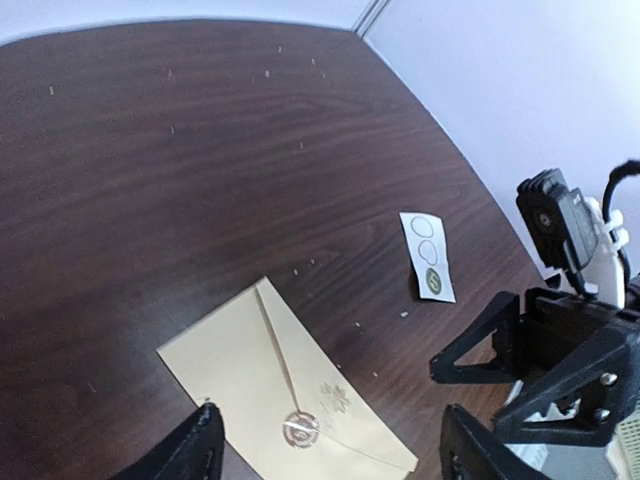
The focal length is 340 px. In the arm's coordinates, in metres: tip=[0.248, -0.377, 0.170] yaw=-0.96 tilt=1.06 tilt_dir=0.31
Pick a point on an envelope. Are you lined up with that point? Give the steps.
Envelope: pixel (298, 424)
Spot straight below the gripper: (227, 426)
Error right in the image ≈ 0.055 m
Error up in the image ≈ 0.007 m
Image right, in the arm's axes = (cos(yaw), sin(yaw)) = (cos(-0.96), sin(-0.96)) = (0.574, -0.819)
Image up, in the arm's axes = (-sin(yaw), cos(yaw)) = (0.819, 0.574)
Move = error right * image right + error up * image up = 0.055 * (0.574, -0.819) + 0.007 * (0.819, 0.574) = (0.037, -0.041) m
Target = tip + move = (0.248, -0.377) + (0.037, -0.041) = (0.285, -0.418) m
Length of the move = sqrt(0.037^2 + (-0.041)^2) = 0.055 m
Lined up (within 0.02 m)? 0.055 >= 0.02, so no
